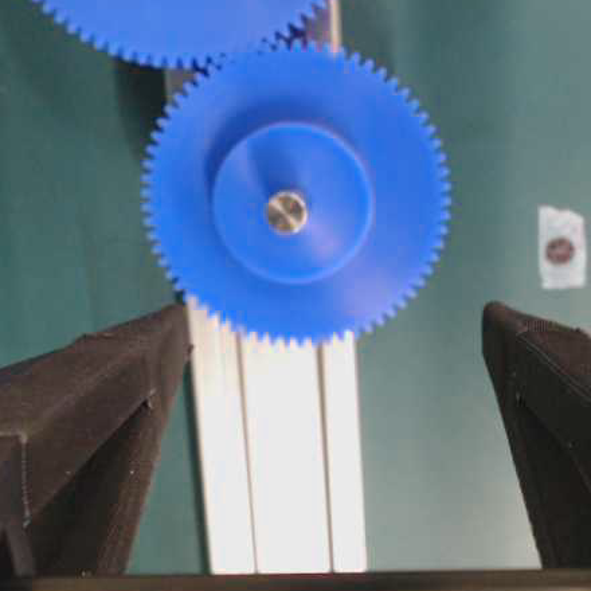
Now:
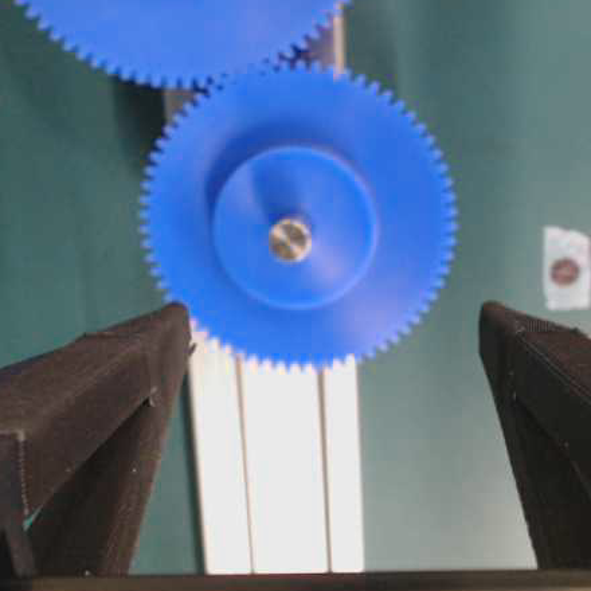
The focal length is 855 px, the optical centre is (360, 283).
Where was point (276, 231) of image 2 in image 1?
[273, 203]
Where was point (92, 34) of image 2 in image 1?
[93, 16]
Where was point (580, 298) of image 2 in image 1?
[576, 277]
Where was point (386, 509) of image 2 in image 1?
[386, 490]
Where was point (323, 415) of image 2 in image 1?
[322, 394]
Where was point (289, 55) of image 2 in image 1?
[286, 35]
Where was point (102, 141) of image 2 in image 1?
[105, 127]
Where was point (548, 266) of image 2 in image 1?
[543, 245]
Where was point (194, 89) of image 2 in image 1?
[193, 68]
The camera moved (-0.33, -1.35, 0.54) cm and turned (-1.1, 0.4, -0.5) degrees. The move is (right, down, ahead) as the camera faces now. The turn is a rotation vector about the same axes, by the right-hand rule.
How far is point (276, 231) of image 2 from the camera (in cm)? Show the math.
In image 1: (273, 203)
Lens distortion: small
Without the rotation = (273, 203) rotated by (1.1, -0.4, 0.5) degrees = (268, 186)
Parallax in y = 186 - 231 = -45 px
Pixels from centre = 186 - 283 = -97 px
Depth = (focal length * move down - pixels from centre * move ahead) / parallax = (855 * (-1.35) - (-97) * 0.54) / (-45) = (-1154.25 - (-52.38)) / (-45) = -1101.87 / (-45) = 24.5 cm
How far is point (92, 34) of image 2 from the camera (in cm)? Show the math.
In image 1: (93, 16)
Lens distortion: small
Without the rotation = (93, 16) rotated by (1.1, -0.4, 0.5) degrees = (87, -5)
Parallax in y = -5 - 34 = -39 px
Pixels from centre = -5 - 283 = -288 px
Depth = (focal length * move down - pixels from centre * move ahead) / parallax = (855 * (-1.35) - (-288) * 0.54) / (-39) = (-1154.25 - (-155.52)) / (-39) = -998.73 / (-39) = 25.6 cm
